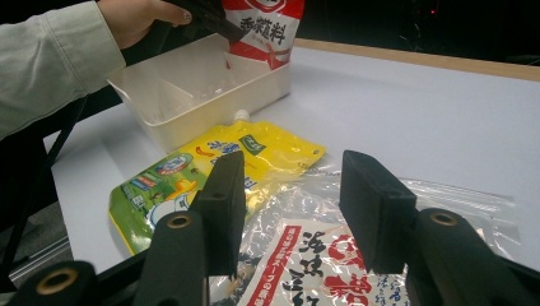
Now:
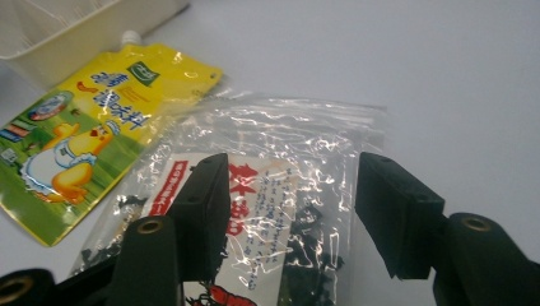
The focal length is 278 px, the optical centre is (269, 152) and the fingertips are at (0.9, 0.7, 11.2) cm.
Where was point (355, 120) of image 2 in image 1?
[478, 207]
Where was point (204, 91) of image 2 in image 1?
[309, 164]
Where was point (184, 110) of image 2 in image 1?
[290, 179]
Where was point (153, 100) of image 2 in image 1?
[260, 167]
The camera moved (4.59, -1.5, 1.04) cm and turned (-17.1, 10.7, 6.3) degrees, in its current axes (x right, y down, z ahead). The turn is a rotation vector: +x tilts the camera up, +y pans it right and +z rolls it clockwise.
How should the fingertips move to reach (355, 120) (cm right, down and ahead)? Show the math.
Match in image 1: (478, 207)
Lens distortion: small
With the camera's turn undone = (478, 207) rotated by (17.1, -10.7, -6.3) degrees = (405, 104)
Parallax in x = 405 - 355 = 50 px
Pixels from centre = 405 - 269 = 136 px
Depth = (focal length * move right - pixels from centre * move ahead) / parallax = (278 * 4.59 - 136 * 1.04) / 50 = (1276.02 - 141.44) / 50 = 1134.58 / 50 = 22.7 cm
Right of the camera = (x - centre x) * depth / focal length = (355 - 269) * 22.7 / 278 = 7.0 cm
Down from the camera = (y - centre y) * depth / focal length = (120 - 152) * 22.7 / 278 = -2.6 cm
Offset = (right, down, depth) - fingertips = (7.0, -2.6, 22.7) - (0.9, 0.7, 11.2) = (6.1, -3.3, 11.5) cm
Would closing now pinch that exact spot? no
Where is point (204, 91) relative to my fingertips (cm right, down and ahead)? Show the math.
Match in image 1: (309, 164)
Lens distortion: small
With the camera's turn undone = (309, 164) rotated by (17.1, -10.7, -6.3) degrees = (253, 78)
Parallax in x = 253 - 204 = 49 px
Pixels from centre = 253 - 269 = -16 px
Depth = (focal length * move right - pixels from centre * move ahead) / parallax = (278 * 4.59 - (-16) * 1.04) / 49 = (1276.02 - (-16.64)) / 49 = 1292.66 / 49 = 26.4 cm
Right of the camera = (x - centre x) * depth / focal length = (204 - 269) * 26.4 / 278 = -6.2 cm
Down from the camera = (y - centre y) * depth / focal length = (91 - 152) * 26.4 / 278 = -5.8 cm
Offset = (right, down, depth) - fingertips = (-6.2, -5.8, 26.4) - (0.9, 0.7, 11.2) = (-7.1, -6.5, 15.2) cm
Would closing now pinch that exact spot? no
